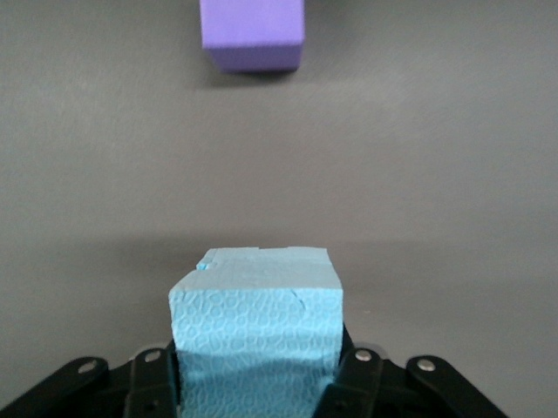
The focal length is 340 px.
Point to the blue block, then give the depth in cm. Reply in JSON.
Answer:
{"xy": [255, 326], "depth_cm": 11.0}

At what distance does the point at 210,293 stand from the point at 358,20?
0.789 feet

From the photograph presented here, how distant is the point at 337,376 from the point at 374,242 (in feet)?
0.618

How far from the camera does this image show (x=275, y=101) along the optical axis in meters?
0.264

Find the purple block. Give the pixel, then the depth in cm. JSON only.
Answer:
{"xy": [252, 32], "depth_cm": 19.9}

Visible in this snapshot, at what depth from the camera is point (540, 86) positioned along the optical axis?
0.262 m

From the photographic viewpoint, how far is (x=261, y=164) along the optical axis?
0.271 m

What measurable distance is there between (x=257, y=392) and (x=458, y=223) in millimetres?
232

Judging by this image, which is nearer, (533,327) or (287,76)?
(287,76)

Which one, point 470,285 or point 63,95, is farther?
point 470,285

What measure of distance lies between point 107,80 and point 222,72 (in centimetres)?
9.1

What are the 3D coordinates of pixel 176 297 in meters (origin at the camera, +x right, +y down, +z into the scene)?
(-0.034, 0.028, 0.110)

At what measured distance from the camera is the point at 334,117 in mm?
266

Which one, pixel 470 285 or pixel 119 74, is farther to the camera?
pixel 470 285

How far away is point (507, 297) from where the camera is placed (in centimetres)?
28.7

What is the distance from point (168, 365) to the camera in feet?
0.369

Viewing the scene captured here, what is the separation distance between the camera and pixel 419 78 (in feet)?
0.858

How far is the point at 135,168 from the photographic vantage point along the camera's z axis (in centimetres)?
27.2

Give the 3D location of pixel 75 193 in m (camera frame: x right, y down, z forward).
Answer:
(-0.169, -0.014, 0.275)
